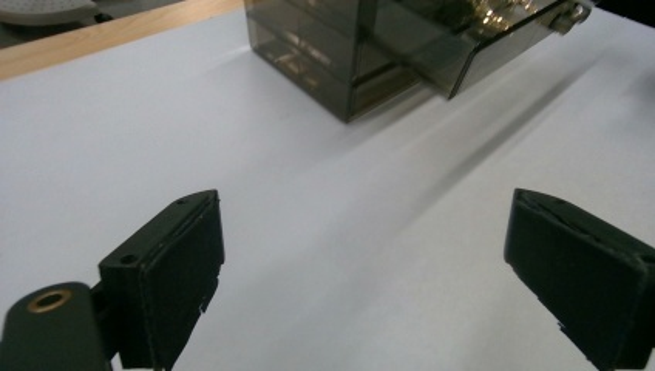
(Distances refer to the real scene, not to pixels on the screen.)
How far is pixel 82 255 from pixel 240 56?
209 mm

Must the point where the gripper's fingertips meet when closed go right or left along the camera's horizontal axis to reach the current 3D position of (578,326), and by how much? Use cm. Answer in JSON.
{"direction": "right", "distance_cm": 4.4}

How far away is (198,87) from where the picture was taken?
0.279 m

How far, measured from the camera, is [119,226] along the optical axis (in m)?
0.198

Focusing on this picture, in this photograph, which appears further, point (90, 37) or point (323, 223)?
point (90, 37)

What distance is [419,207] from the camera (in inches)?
8.57

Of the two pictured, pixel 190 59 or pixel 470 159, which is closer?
pixel 470 159

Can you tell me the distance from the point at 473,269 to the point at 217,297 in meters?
0.144

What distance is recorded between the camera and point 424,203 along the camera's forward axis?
0.722ft

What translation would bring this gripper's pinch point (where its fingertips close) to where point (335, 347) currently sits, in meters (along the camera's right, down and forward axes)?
(-0.006, 0.072, 0.051)

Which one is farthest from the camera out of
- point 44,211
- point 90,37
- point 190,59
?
point 90,37

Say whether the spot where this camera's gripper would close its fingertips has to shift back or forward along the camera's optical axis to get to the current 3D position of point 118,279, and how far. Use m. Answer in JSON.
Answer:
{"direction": "back", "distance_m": 0.053}

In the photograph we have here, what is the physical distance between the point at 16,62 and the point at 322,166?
316mm

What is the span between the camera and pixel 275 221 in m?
0.206

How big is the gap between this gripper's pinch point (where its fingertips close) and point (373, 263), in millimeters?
89

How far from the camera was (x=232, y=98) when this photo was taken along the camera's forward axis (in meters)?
0.273

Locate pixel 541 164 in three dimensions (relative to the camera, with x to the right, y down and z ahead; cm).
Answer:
(15.8, -1.6, 24.7)

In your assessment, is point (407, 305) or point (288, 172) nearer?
point (407, 305)

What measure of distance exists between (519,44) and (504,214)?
10.4cm

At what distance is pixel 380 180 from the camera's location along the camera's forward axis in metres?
0.230

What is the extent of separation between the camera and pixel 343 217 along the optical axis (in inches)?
8.29

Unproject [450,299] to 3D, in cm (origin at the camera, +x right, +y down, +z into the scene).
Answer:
(6.7, 6.2, 18.2)

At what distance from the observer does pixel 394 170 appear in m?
0.236

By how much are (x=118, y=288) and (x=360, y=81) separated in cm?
20.4

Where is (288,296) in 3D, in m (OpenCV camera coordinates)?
(-0.021, 0.059, 0.179)

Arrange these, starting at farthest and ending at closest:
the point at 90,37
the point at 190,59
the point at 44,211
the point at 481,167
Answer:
the point at 90,37
the point at 190,59
the point at 481,167
the point at 44,211

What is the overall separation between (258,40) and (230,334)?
0.773 feet
